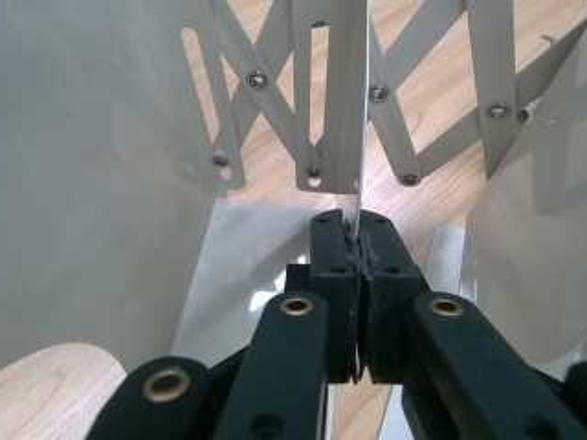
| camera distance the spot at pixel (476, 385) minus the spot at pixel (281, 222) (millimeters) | -191 |
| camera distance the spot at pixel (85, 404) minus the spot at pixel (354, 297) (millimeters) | 109 |
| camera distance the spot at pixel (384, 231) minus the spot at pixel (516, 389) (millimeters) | 48 |
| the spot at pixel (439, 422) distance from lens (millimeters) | 64 |
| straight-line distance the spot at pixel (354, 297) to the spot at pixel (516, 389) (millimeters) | 36 |
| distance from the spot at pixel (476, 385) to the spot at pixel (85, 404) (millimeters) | 198 |
